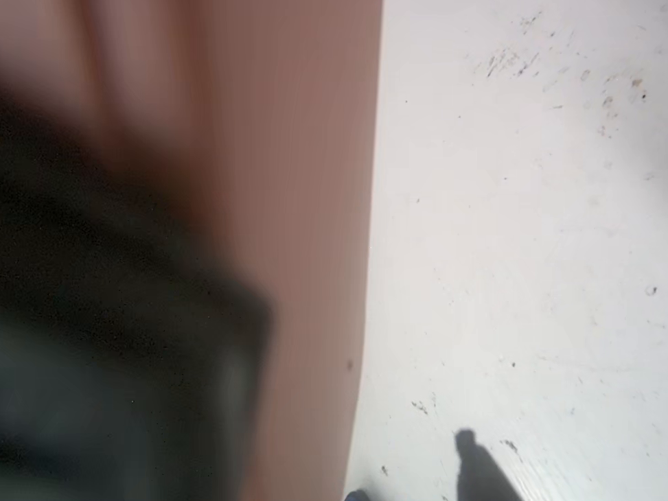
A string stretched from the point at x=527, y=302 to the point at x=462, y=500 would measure 0.165 m.
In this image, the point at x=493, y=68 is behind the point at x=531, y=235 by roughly 0.042 m.
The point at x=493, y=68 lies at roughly 0.288 m from the camera.
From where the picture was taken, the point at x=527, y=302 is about 0.240 m away.
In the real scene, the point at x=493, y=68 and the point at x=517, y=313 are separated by 0.148 m, point to point.
